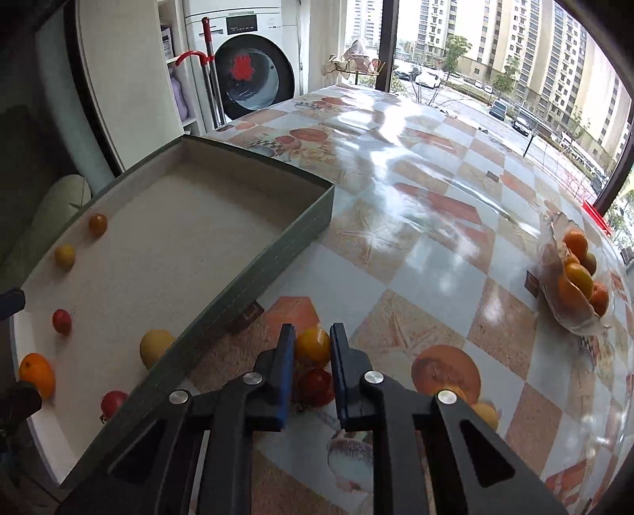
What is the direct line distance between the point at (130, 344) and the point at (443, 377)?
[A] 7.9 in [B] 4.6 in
A
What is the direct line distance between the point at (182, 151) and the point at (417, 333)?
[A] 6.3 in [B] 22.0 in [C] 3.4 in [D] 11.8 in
D
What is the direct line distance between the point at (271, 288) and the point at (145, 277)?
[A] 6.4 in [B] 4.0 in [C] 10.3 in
B
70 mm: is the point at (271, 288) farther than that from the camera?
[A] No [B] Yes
B
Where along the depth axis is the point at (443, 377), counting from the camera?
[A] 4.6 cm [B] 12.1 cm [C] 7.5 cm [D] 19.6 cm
B
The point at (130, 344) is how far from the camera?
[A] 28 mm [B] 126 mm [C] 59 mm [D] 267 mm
B
